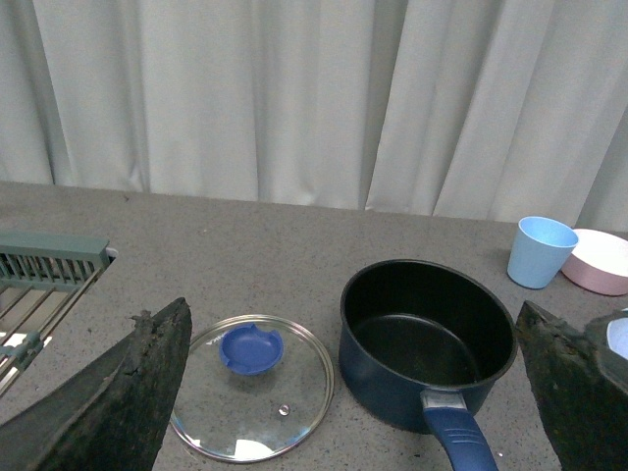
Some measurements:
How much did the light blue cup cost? I can't tell the cup's price from a photo.
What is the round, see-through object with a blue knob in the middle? A glass pot lid.
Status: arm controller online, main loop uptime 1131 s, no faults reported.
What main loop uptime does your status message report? The reported main loop uptime is 1131 s.
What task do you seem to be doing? I seem to be handling cookware and dishes on a table, though the exact task isn't clear.
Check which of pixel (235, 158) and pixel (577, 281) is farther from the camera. Pixel (235, 158)
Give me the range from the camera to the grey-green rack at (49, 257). Approx. 58.5 centimetres
